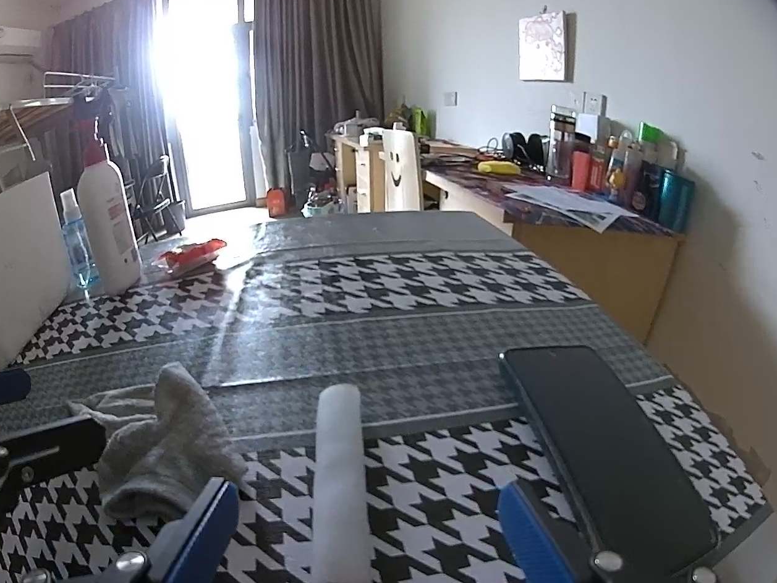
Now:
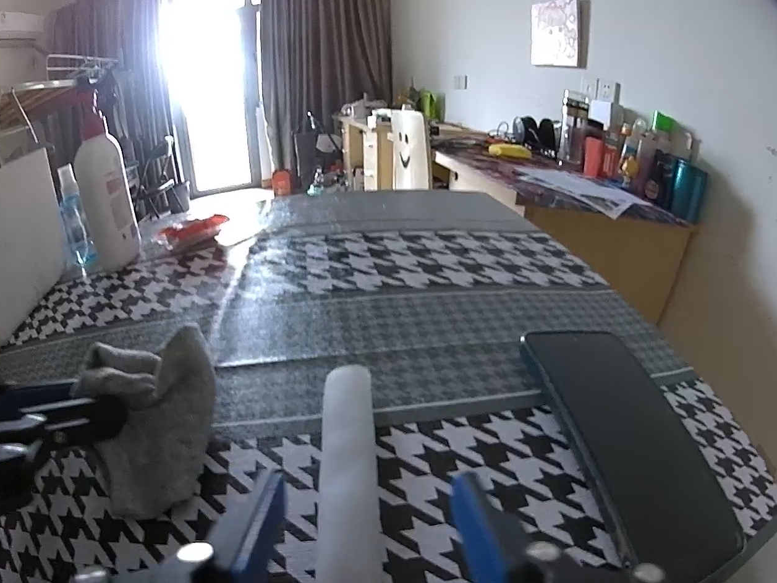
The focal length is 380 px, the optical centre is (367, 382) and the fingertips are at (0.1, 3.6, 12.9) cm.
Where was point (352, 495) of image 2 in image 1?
[343, 501]
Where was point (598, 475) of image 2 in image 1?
[570, 479]
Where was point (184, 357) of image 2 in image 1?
[175, 386]
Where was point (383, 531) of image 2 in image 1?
[371, 532]
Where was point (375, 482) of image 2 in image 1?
[364, 489]
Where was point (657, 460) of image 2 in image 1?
[629, 465]
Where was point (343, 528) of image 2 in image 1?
[335, 530]
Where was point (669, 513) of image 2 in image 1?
[641, 513]
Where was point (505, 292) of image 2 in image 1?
[489, 311]
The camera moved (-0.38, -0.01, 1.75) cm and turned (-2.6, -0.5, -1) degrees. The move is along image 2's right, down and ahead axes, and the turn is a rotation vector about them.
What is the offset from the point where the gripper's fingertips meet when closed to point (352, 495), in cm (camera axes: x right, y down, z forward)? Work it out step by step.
Match in image 1: (343, 501)
Lens distortion: small
With the camera's turn undone = (343, 501) rotated by (2.6, 0.5, 1) degrees = (345, 482)
Disparity in y = 482 - 495 = -13 px
Pixels from centre = 482 - 382 = 100 px
Depth = (focal length × move down - pixels from centre × move ahead) / disparity = (380 × (-0.01) - 100 × 1.75) / (-13) = (-3.8 - 175) / (-13) = -178.8 / (-13) = 13.8 cm
Right of the camera = (x - centre x) × depth / focal length = (352 - 367) × 13.8 / 380 = -0.5 cm
Down from the camera = (y - centre y) × depth / focal length = (495 - 382) × 13.8 / 380 = 4.1 cm
Offset = (right, down, depth) - fingertips = (-0.5, 4.1, 13.8) - (0.1, 3.6, 12.9) = (-0.6, 0.5, 0.9) cm
Between the fingers? maybe
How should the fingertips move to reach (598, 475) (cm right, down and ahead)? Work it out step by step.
Match in image 1: (570, 479)
Lens distortion: too large to triangulate
Depth ≈ 13.1 cm
Right of the camera ≈ 9.4 cm
Down from the camera ≈ 3.8 cm
Offset = (right, down, depth) - fingertips = (9.4, 3.8, 13.1) - (0.1, 3.6, 12.9) = (9.3, 0.2, 0.2) cm
Between the fingers? no
